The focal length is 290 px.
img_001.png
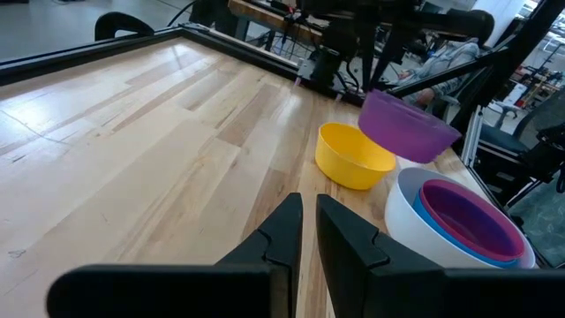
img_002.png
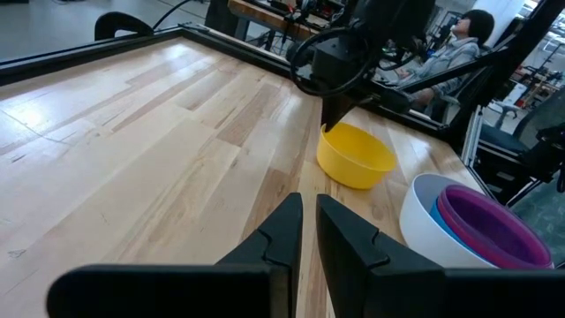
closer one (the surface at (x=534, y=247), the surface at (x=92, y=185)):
surface at (x=92, y=185)
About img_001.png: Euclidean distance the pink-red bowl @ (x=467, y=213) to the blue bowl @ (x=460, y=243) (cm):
11.9
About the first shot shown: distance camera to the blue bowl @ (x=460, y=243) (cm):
28.6
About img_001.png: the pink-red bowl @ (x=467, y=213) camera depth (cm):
38.1
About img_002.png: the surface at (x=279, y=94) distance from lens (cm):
62.5
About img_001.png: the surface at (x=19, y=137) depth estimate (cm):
26.0
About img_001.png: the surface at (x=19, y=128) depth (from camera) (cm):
26.8
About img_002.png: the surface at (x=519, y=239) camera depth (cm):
33.1
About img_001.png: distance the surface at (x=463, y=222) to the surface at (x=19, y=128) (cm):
51.8
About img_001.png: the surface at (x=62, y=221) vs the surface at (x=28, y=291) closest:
surface at (x=28, y=291)
